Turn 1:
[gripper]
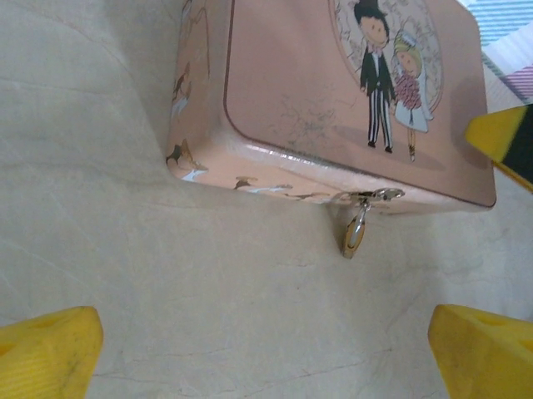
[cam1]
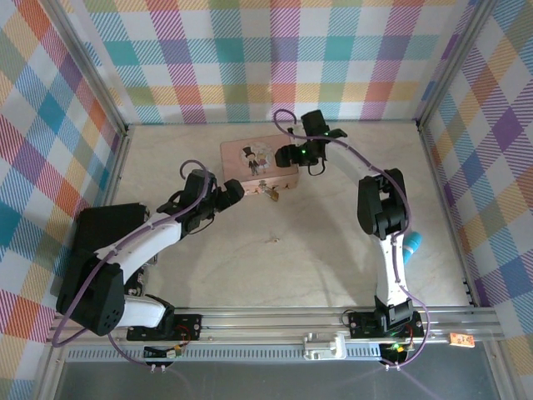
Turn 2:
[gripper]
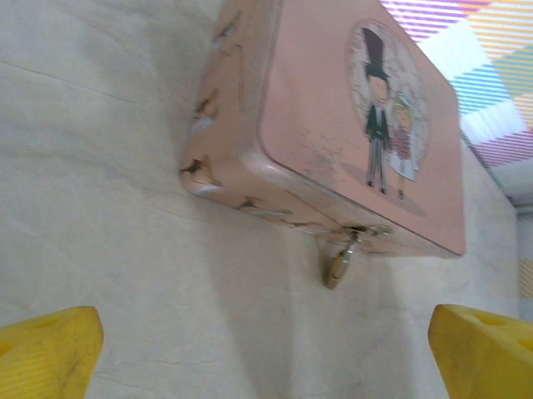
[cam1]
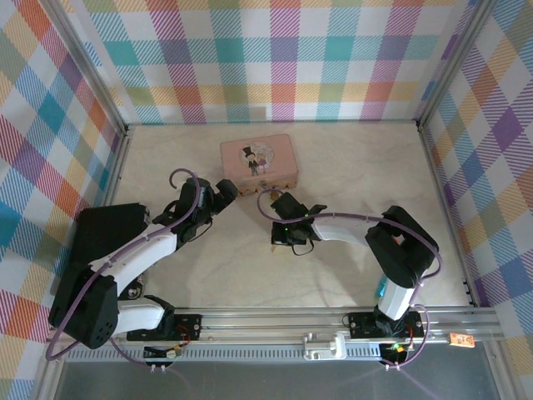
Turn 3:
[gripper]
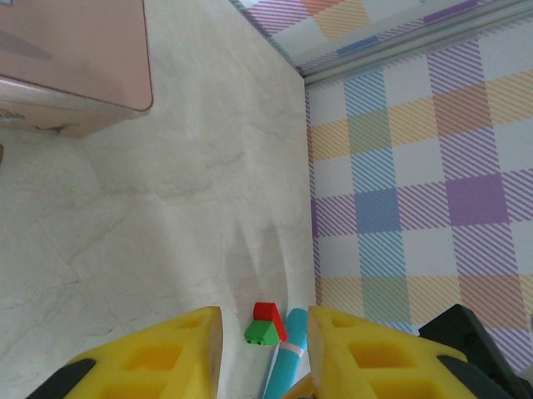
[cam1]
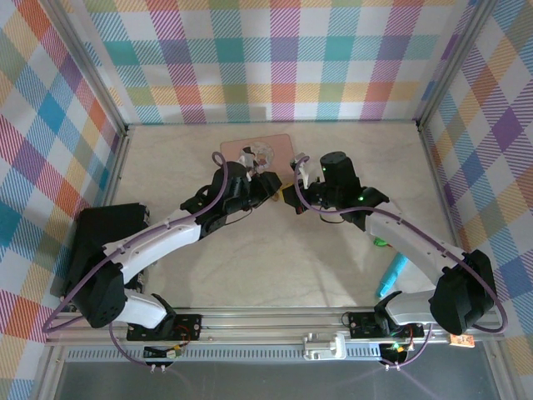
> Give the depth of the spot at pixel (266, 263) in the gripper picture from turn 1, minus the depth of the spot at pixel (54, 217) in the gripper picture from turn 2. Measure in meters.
0.065 m
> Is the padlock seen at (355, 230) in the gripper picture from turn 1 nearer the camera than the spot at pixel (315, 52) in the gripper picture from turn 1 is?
No
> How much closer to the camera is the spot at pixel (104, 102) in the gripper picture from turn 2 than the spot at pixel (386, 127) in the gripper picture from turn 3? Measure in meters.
0.492 m
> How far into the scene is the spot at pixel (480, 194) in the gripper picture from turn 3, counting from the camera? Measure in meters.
Approximately 0.581 m
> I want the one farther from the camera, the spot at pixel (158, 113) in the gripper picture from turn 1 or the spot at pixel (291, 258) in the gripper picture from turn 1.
The spot at pixel (291, 258) in the gripper picture from turn 1
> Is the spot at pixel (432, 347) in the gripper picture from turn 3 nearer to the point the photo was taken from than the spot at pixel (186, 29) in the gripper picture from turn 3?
Yes
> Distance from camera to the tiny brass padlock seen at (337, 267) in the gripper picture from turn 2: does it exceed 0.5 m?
No
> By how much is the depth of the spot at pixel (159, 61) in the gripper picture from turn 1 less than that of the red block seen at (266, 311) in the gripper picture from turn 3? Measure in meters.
0.243 m
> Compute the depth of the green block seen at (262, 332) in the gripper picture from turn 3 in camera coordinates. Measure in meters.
Approximately 0.436 m
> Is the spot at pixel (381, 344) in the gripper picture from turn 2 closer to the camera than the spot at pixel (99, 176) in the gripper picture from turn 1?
No
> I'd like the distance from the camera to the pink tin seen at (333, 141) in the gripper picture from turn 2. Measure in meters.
Approximately 0.192 m
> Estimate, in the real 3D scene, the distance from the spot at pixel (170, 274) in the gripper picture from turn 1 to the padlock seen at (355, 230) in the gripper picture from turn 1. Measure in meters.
Approximately 0.140 m
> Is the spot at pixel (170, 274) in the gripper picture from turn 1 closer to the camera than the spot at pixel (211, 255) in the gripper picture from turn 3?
Yes
